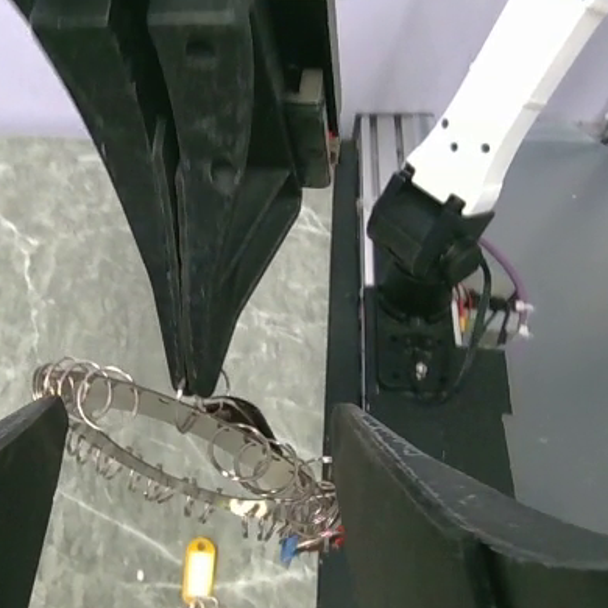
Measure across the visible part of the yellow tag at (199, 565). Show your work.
True size ≈ 4.2 cm
Endpoints: (197, 597), (201, 538)
Apparent size = √((201 − 197)² + (597 − 538)²) = 59 px
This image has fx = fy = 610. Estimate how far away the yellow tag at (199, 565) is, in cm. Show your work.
Depth = focal length × true size ÷ apparent size = 610 × 4.2 ÷ 59 = 43.4 cm
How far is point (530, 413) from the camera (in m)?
0.517
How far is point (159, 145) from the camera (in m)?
0.159
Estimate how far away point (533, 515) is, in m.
0.084
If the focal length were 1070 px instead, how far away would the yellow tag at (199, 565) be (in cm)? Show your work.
Depth = focal length × true size ÷ apparent size = 1070 × 4.2 ÷ 59 = 76.2 cm
